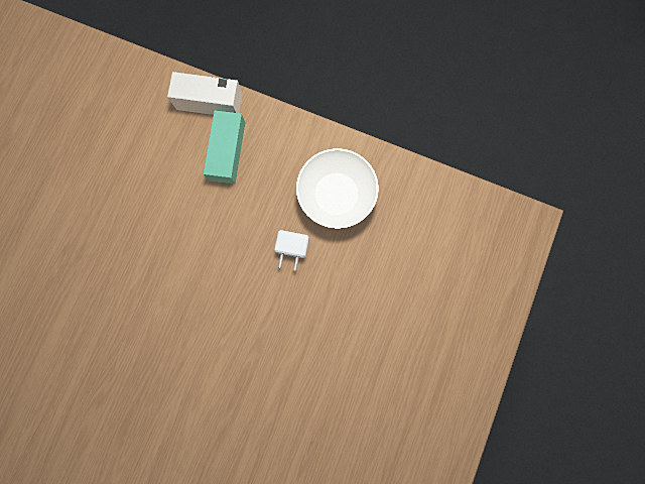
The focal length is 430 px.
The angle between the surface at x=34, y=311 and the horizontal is 0 degrees.
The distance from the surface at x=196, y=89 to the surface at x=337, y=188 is 21 cm.
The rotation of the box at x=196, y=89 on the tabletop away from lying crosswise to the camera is 8 degrees.
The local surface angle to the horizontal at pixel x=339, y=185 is 0 degrees.
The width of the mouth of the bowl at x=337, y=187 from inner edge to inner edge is 9 cm.
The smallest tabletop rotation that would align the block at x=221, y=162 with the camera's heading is 6 degrees.
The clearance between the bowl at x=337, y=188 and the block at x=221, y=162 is 8 cm.
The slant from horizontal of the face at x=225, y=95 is 0 degrees.
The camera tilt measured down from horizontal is 82 degrees.
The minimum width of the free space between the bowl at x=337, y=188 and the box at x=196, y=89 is 12 cm.
